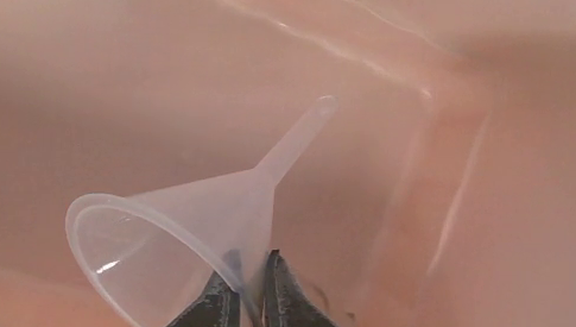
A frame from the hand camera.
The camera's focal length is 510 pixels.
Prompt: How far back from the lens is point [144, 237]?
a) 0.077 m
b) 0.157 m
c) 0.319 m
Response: b

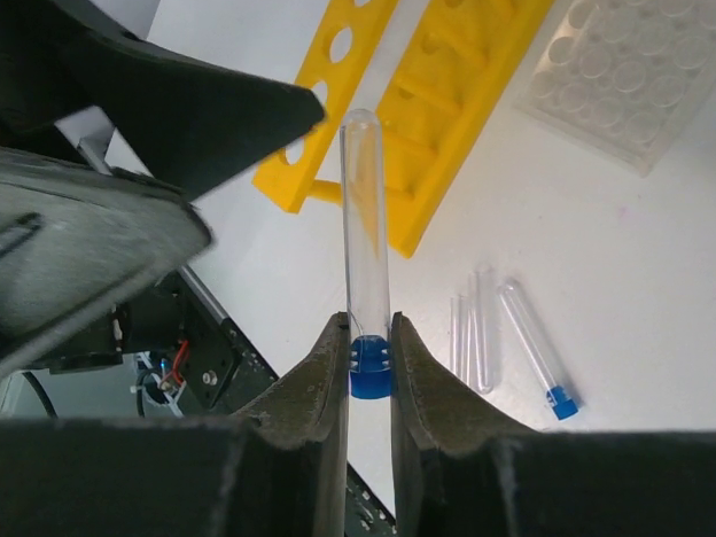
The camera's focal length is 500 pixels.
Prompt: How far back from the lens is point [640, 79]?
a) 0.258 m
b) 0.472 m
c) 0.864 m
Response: a

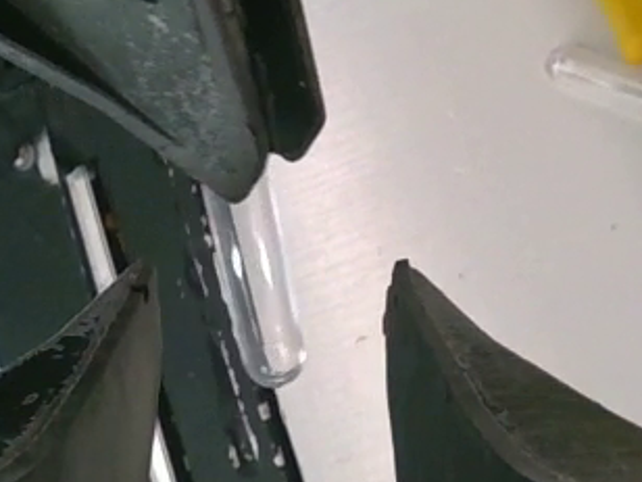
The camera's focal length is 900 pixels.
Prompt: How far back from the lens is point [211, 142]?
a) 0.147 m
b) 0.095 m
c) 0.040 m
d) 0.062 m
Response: a

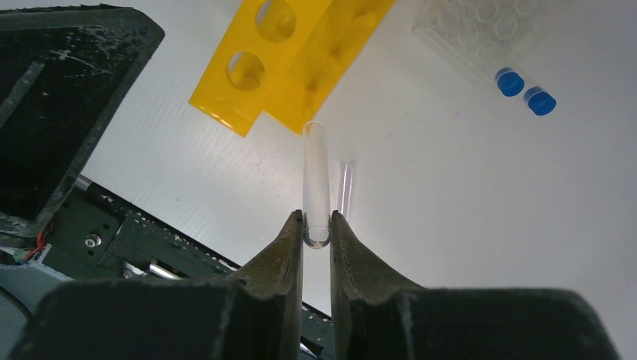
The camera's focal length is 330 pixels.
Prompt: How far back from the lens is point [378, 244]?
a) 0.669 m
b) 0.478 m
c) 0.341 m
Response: c

